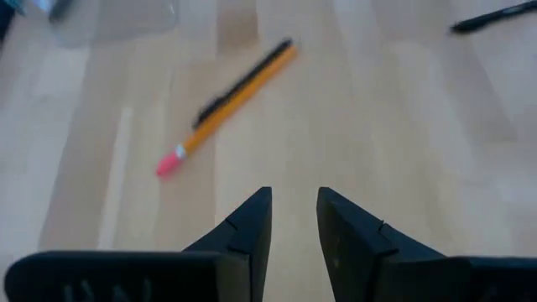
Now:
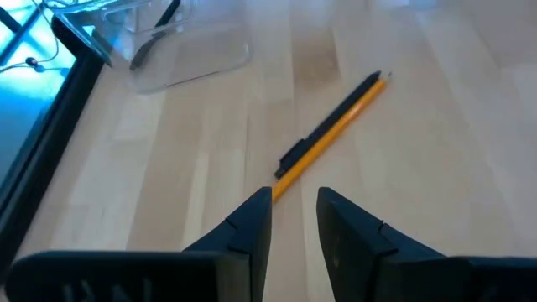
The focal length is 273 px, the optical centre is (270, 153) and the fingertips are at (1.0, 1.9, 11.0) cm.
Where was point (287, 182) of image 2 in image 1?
[203, 136]
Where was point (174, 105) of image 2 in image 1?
[98, 62]
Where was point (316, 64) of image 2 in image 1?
[239, 26]
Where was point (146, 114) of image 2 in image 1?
[67, 69]
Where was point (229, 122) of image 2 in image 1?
[153, 81]
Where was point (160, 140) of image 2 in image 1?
[83, 96]
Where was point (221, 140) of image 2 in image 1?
[145, 97]
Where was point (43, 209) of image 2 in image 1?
out of view
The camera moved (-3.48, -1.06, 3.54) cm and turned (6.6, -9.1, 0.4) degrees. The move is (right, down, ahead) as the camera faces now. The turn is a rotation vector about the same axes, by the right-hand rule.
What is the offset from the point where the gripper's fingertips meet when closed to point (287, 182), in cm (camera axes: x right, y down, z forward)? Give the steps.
In image 1: (203, 136)
Lens distortion: small
With the camera's turn undone = (203, 136) rotated by (-6.6, 9.1, -0.4) degrees = (248, 168)
Shift in x = 248 − 287 = -39 px
Pixels from centre = 248 − 270 = -22 px
Depth = (focal length × move right − pixels from centre × move ahead) ÷ shift = (273 × (-3.48) − (-22) × 3.54) ÷ (-39) = (-950.04 − (-77.88)) ÷ (-39) = -872.16 ÷ (-39) = 22.4 cm
Right of the camera = (x − centre x) × depth ÷ focal length = (287 − 270) × 22.4 ÷ 273 = 1.4 cm
Down from the camera = (y − centre y) × depth ÷ focal length = (182 − 153) × 22.4 ÷ 273 = 2.4 cm
Offset = (right, down, depth) − fingertips = (1.4, 2.4, 22.4) − (1.0, 1.9, 11.0) = (0.4, 0.5, 11.4) cm
Is that point where the fingertips would close? no
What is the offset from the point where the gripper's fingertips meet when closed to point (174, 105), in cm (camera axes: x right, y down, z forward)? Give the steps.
In image 1: (98, 62)
Lens distortion: small, but the shift is too small to rely on once the turn is undone
Depth by eye ≈ 28.8 cm
Right of the camera = (x − centre x) × depth ÷ focal length = (174 − 270) × 28.8 ÷ 273 = -10.1 cm
Down from the camera = (y − centre y) × depth ÷ focal length = (105 − 153) × 28.8 ÷ 273 = -5.1 cm
Offset = (right, down, depth) − fingertips = (-10.1, -5.1, 28.8) − (1.0, 1.9, 11.0) = (-11.1, -7.0, 17.8) cm
Is that point where the fingertips would close? no
